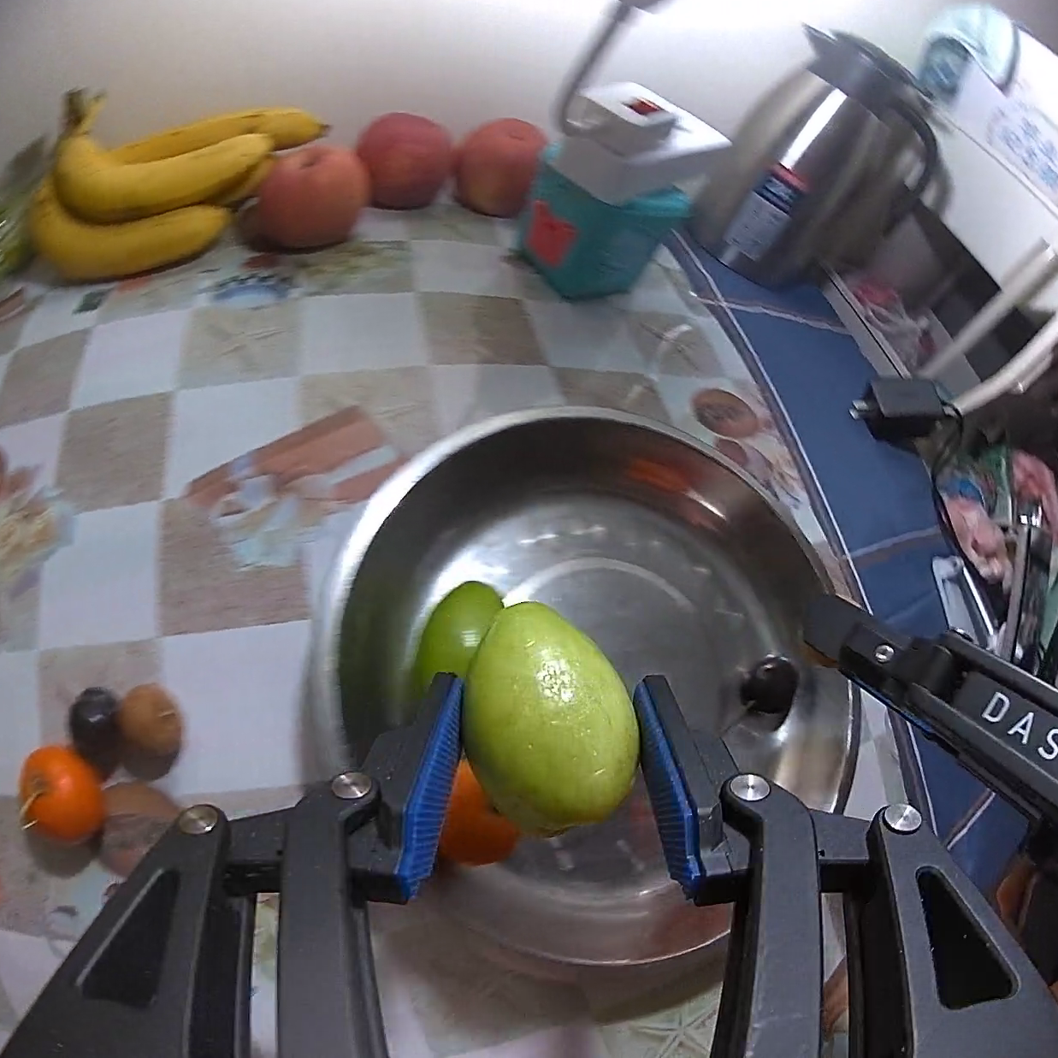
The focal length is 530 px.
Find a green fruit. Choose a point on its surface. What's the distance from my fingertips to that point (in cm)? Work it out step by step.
Where the fingertips would meet: pixel (542, 685), depth ~ 13.1 cm
Green fruit: pixel (551, 731), depth ~ 10.2 cm
Ahead = object depth - fingertip depth = 10.2 - 13.1 = -2.9 cm
Right of the fingertips ~ 0.2 cm
Down from the fingertips ~ 0.2 cm
Straight-line distance = sqrt(ahead**2 + right**2 + down**2) = sqrt((-2.9)**2 + 0.2**2 + 0.2**2) = 2.9 cm
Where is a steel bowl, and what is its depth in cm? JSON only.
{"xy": [603, 515], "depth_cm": 24.9}
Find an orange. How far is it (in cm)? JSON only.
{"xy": [475, 836], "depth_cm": 14.9}
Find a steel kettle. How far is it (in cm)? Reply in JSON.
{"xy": [812, 160], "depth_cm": 31.3}
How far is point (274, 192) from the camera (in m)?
0.227
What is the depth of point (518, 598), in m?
0.221
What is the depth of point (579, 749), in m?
0.102
